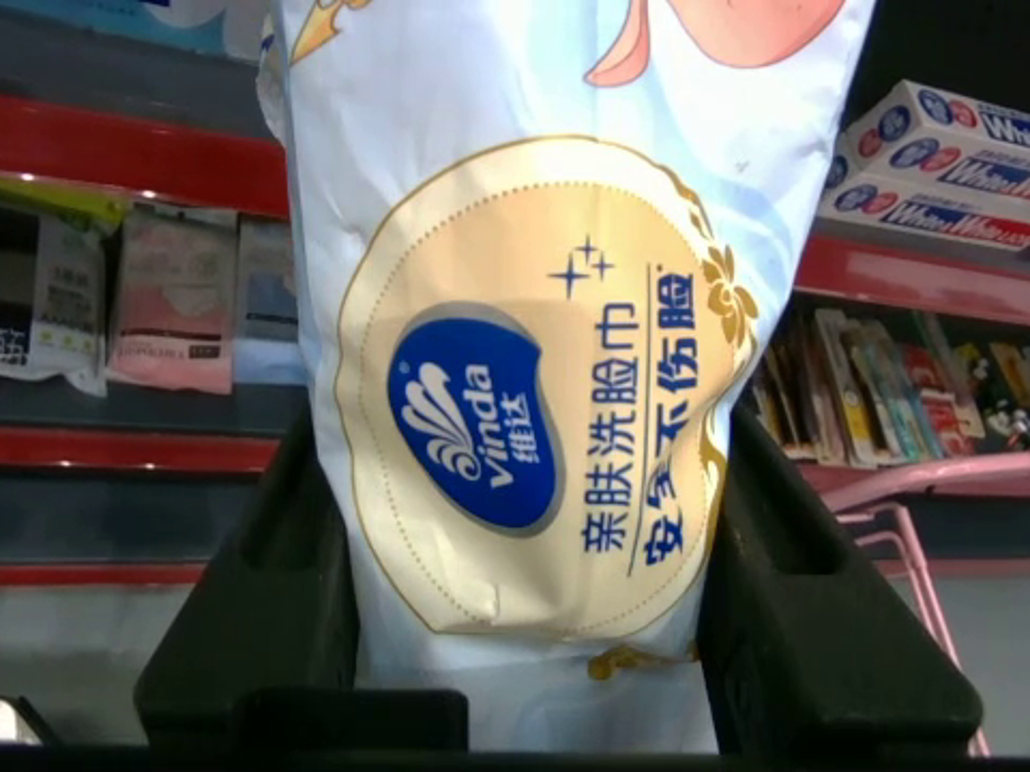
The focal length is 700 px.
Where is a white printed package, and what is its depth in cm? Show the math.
Position in the image: (943, 140)
Endpoints: (988, 193), (1006, 109)
Size in pixels = √((1006 − 988)² + (193 − 109)²) = 86 px
Physical size ≈ 5.2 cm
Distance from the camera = focal length × physical size / size in pixels = 700 × 5.2 / 86 = 42.3 cm
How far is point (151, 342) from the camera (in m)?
0.679
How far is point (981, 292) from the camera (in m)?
0.530
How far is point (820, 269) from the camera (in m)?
0.478
